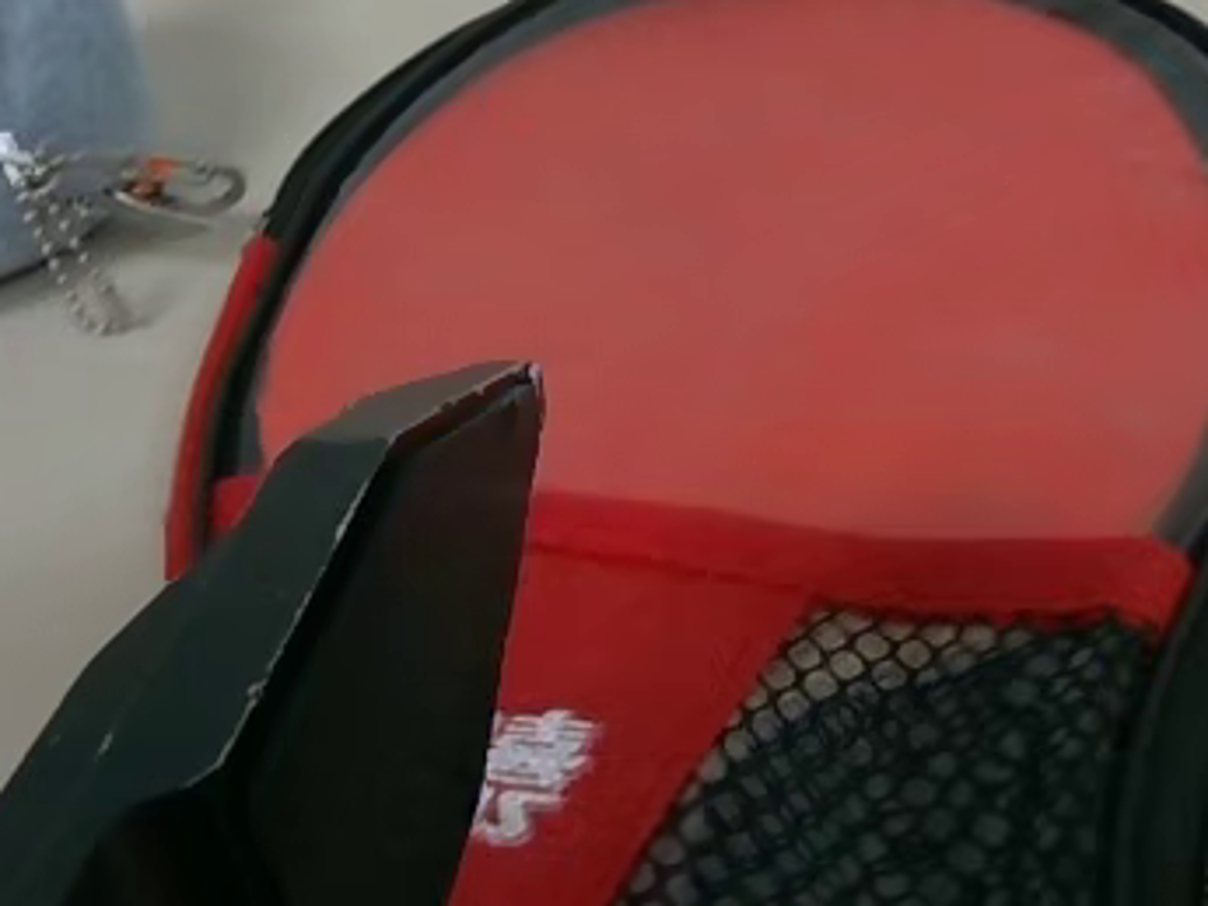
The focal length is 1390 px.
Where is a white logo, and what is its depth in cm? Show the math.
Pixel: (537, 750)
Opposite edges: (524, 841), (550, 711)
Size in pixels = √((550 - 524)² + (841 - 711)²) = 133 px
Actual size ≈ 1.4 cm
Depth = focal length · actual size / size in pixels = 1390 · 1.4 / 133 = 14.6 cm
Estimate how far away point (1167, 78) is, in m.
0.242
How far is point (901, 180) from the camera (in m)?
0.229
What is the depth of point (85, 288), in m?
0.236
